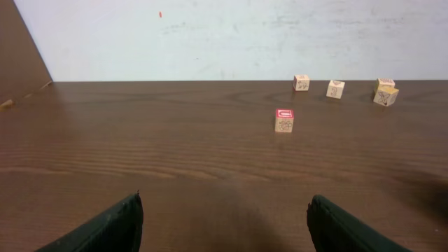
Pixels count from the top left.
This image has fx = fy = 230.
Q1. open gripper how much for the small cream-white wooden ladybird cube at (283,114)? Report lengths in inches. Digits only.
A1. 1.2

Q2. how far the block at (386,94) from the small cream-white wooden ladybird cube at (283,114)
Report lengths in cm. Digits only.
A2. 23.8

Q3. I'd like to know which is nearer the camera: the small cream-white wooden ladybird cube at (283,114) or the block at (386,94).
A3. small cream-white wooden ladybird cube

